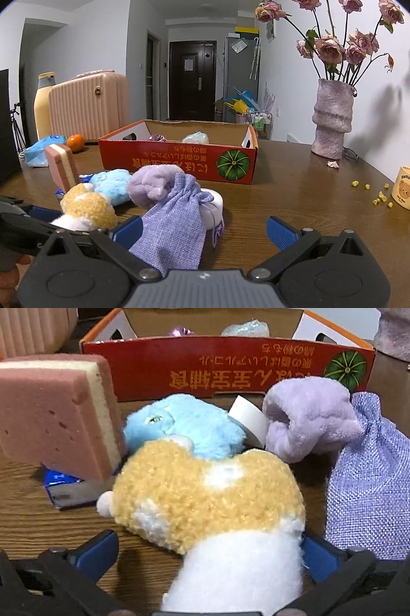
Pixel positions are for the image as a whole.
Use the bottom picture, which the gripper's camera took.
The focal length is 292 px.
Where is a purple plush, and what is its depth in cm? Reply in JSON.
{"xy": [311, 415], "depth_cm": 16.9}
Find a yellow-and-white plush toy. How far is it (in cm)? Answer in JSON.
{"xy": [209, 501], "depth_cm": 12.2}
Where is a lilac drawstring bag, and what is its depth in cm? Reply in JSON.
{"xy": [381, 490], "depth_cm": 15.1}
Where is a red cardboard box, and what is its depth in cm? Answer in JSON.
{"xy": [229, 372], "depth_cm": 29.0}
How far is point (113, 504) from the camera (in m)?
0.143
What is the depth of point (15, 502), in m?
0.185
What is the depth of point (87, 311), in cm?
396.6
